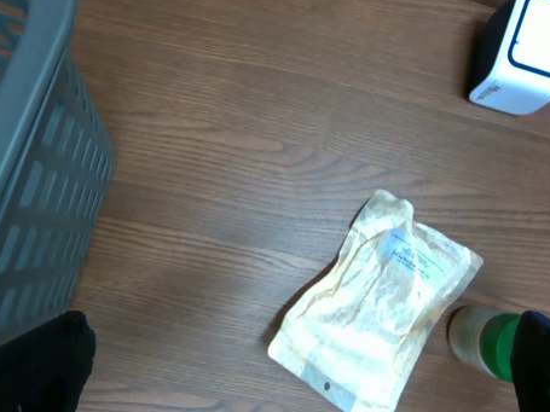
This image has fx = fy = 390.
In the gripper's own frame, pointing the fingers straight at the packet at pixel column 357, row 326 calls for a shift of 0.077m to the right and 0.234m down.
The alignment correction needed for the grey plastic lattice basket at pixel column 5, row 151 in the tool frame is 0.114m to the left and 0.018m up.
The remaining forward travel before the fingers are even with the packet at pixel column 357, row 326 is 0.240m.
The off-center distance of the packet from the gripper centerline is 0.077m to the right.
